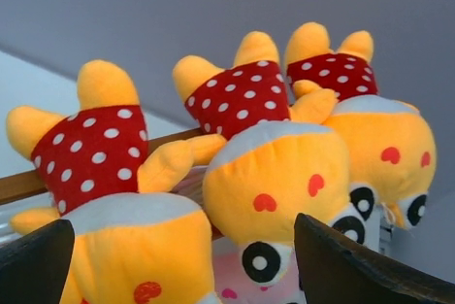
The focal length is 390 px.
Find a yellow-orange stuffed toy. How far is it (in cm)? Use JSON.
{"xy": [386, 134], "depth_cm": 30.0}
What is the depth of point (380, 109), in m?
0.31
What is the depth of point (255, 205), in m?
0.26
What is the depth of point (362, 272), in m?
0.09
